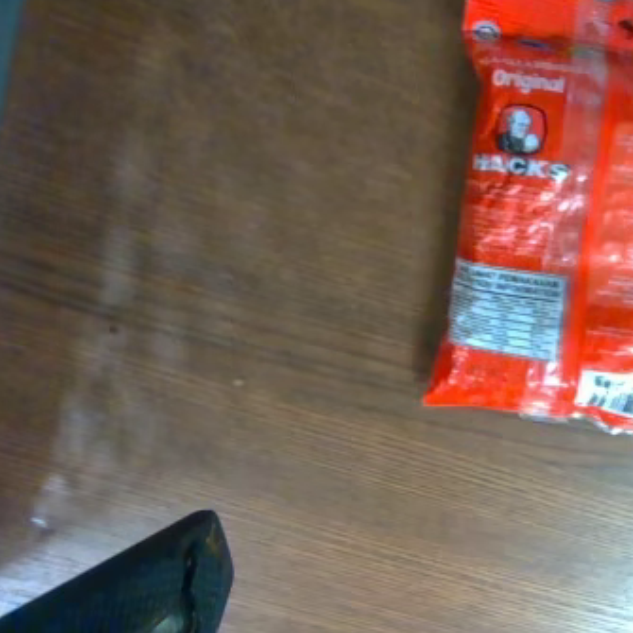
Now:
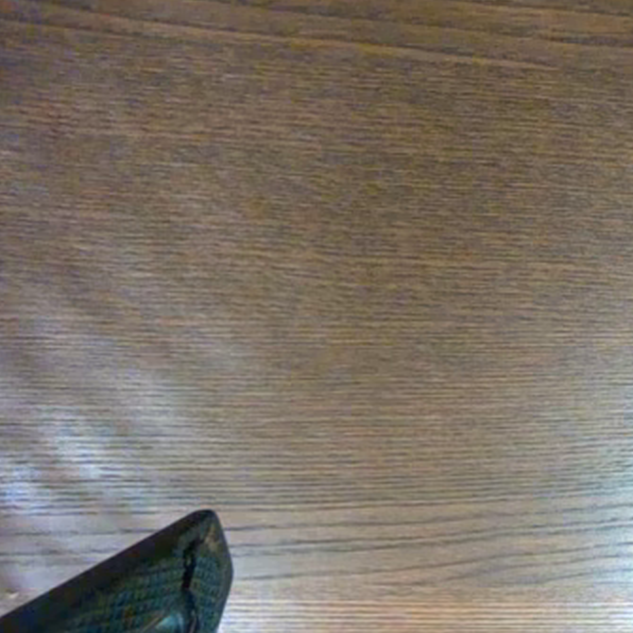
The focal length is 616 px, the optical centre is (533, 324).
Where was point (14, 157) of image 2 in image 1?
[411, 57]
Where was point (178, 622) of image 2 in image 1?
on the gripper
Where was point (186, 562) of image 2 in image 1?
on the gripper
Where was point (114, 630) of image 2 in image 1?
on the gripper
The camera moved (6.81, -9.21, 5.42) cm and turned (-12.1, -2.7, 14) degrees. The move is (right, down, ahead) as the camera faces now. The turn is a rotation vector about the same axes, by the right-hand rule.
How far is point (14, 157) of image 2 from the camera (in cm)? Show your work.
In image 1: (411, 57)
Lens distortion: too large to triangulate
Depth by eye ≈ 15.5 cm
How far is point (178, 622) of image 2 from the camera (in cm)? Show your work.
In image 1: it moves with the camera, so can't triangulate
Depth by eye ≈ 8.2 cm
